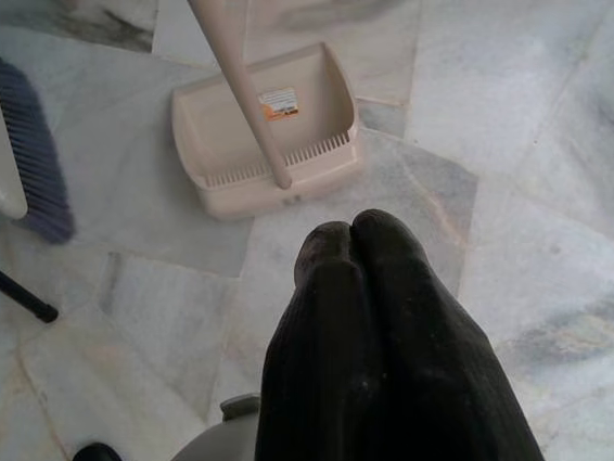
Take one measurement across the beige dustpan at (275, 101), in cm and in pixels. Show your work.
True span ≈ 26.1 cm
Opposite edges: (172, 113), (350, 93)
Span in the image = √((350 - 172)² + (113 - 93)²) = 179 px
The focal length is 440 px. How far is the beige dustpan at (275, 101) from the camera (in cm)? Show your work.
Depth = focal length × true span / span in the image = 440 × 26.1 / 179 = 64.2 cm
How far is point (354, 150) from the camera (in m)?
0.585
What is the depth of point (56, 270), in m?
0.665
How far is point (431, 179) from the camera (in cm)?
66.8
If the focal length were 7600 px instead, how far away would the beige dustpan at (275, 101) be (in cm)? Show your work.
Depth = focal length × true span / span in the image = 7600 × 26.1 / 179 = 1108.2 cm
